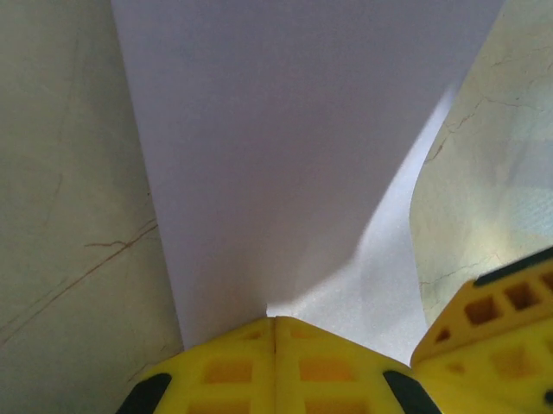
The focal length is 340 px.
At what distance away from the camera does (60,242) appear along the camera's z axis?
62mm

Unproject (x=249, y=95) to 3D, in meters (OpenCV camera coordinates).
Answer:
(-0.005, -0.028, 0.083)

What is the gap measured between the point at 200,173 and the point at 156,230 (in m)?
0.02

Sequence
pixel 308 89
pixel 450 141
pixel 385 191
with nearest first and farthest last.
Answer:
1. pixel 308 89
2. pixel 385 191
3. pixel 450 141

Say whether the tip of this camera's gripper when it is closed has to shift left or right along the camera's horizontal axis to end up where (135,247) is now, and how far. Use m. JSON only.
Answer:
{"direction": "left", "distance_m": 0.029}

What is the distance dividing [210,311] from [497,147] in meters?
0.17

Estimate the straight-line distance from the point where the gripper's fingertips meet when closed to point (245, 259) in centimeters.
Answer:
2.4

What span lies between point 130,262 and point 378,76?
0.10 metres

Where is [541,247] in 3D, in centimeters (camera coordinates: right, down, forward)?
(19.3, 2.8, 24.0)

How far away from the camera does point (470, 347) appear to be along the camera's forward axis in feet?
0.32

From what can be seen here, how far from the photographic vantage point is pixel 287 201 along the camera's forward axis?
94 millimetres

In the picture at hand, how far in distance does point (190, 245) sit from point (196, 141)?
2.4cm

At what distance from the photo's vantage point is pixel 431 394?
10.0 cm

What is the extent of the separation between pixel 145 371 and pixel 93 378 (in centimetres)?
1.1

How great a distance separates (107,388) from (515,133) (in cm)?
22.2

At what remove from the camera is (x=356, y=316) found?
0.386 ft

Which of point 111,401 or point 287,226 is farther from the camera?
point 287,226

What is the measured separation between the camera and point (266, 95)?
0.281 ft

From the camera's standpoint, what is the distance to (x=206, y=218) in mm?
80

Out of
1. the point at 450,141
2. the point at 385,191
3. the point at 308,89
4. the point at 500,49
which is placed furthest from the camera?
the point at 500,49

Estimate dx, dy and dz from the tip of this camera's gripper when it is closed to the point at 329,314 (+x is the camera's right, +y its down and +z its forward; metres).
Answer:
(0.018, -0.001, 0.016)

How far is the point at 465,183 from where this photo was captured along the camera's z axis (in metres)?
0.16

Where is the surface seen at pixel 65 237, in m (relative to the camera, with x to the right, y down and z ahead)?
(-0.038, 0.005, 0.062)

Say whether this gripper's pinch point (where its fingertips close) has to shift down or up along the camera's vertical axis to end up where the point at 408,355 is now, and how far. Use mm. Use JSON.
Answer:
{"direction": "down", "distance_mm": 26}

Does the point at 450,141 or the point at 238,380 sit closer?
the point at 238,380

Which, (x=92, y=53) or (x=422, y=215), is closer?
(x=92, y=53)

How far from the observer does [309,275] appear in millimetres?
102
